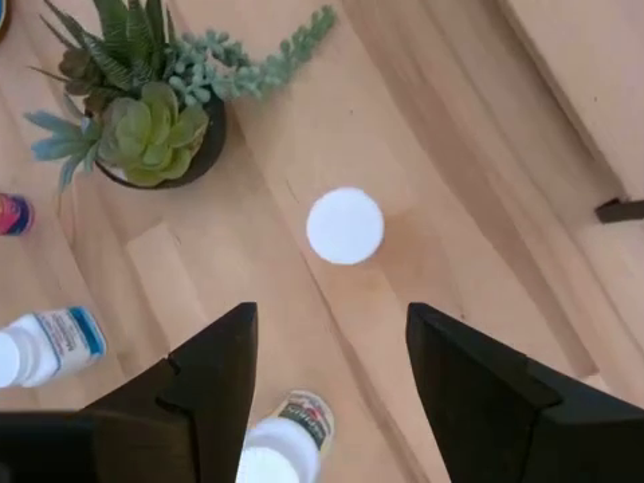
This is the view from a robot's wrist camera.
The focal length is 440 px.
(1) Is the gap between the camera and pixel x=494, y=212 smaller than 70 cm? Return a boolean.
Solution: true
